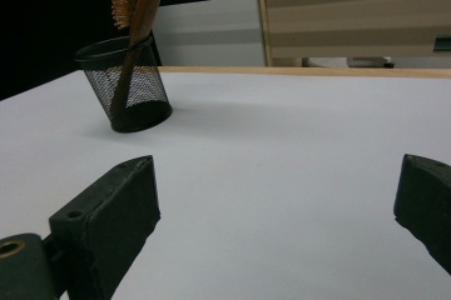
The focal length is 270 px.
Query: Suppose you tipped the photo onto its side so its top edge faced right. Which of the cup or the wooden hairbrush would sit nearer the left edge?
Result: the cup
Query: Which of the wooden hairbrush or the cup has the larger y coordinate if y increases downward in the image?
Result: the cup
